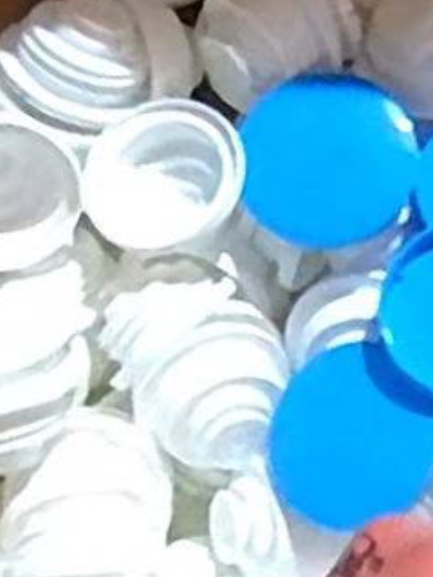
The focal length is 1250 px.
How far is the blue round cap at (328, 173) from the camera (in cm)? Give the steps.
Endpoints: (244, 157), (419, 157)
Physical span ≈ 8.3 cm
Span in pixels = 419 - 244 = 175 px
Depth = focal length * physical span / span in pixels = 1250 * 8.3 / 175 = 59.3 cm
